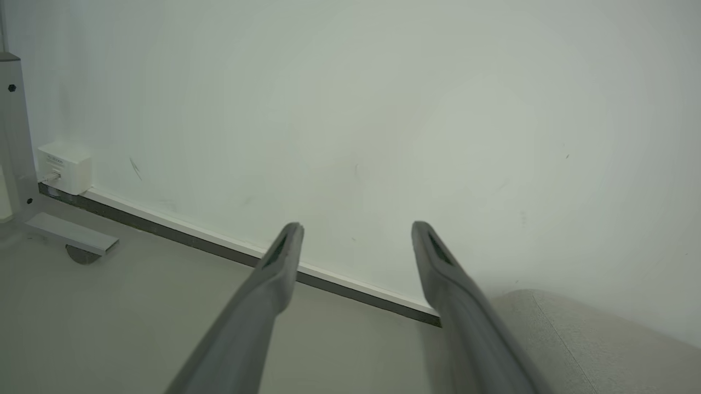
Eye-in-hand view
[request] How far is the surface at (417, 124) from me, looking through this camera?
[reply] Approximately 0.528 m.
[request] The surface at (417, 124) to the surface at (628, 107), how far?
[reply] My estimate is 0.429 m.
[request] Would you say the surface at (177, 167) sits under 1 m away from the camera? Yes or no?
[reply] Yes.
[request] At what distance from the camera does the surface at (584, 201) appear?
[reply] Around 0.610 m.
[request] How far is it from the surface at (584, 201) over to the surface at (177, 167)?
[reply] About 0.924 m, straight-line.
[request] Estimate the camera's range to the surface at (628, 107).
[reply] Close to 0.505 m.
[request] camera to the surface at (410, 131) distance pls
[reply] 0.535 m from the camera.
[request] the depth at the surface at (265, 85)?
[reply] Estimated at 0.495 m.
